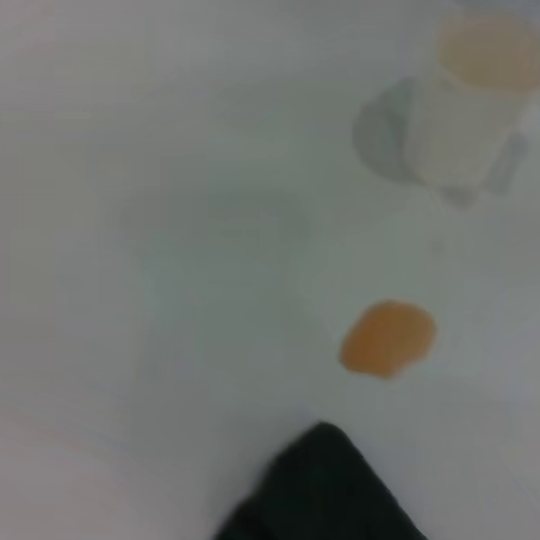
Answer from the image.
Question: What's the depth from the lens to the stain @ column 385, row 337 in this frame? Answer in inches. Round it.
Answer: 14 in

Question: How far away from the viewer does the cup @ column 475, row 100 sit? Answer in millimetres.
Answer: 363 mm

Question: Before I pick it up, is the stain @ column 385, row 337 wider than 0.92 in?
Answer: yep

